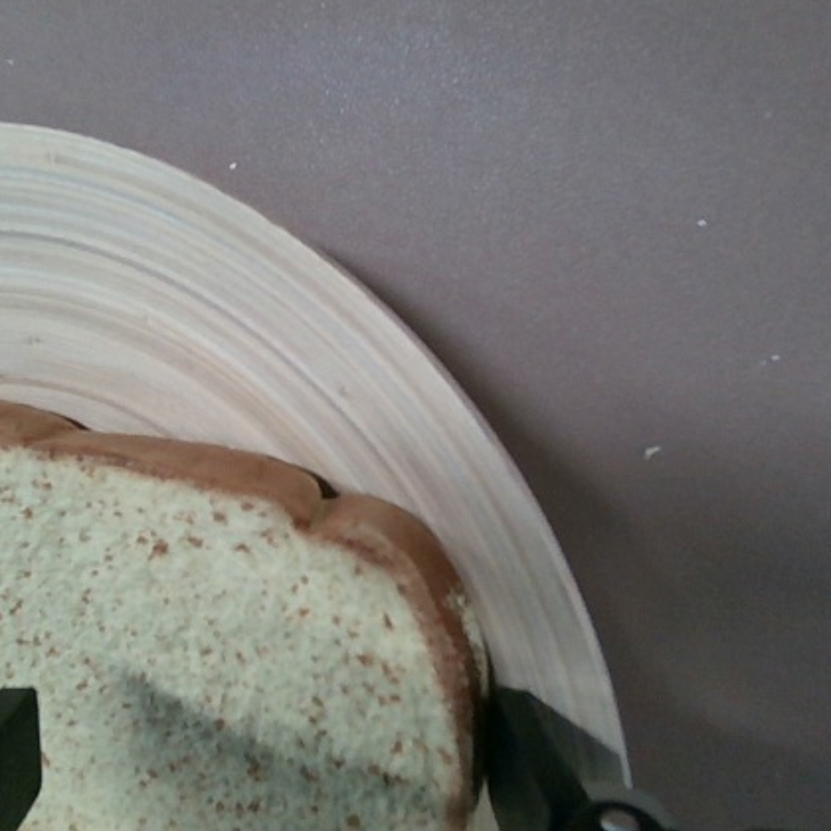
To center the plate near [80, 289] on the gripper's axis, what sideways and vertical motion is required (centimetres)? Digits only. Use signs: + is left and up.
4, 9
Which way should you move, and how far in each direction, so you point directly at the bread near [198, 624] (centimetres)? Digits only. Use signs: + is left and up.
1, 2
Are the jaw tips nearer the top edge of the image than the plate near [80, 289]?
no
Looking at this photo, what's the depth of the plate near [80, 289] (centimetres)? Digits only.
16
